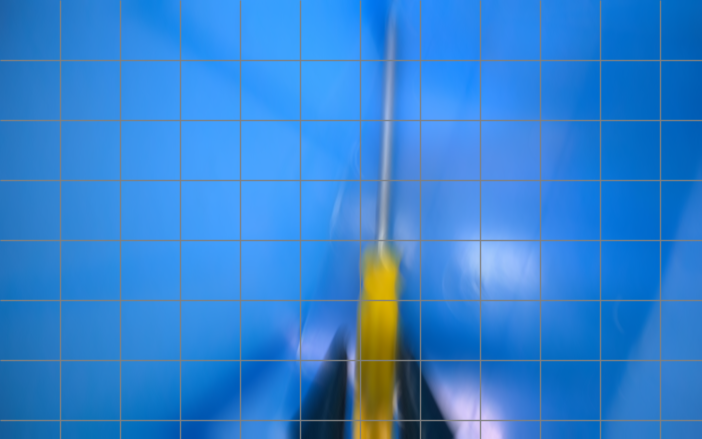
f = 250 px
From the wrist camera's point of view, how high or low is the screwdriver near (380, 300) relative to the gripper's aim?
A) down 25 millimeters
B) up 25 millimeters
B
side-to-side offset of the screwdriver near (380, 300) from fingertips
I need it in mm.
Right 6 millimeters.
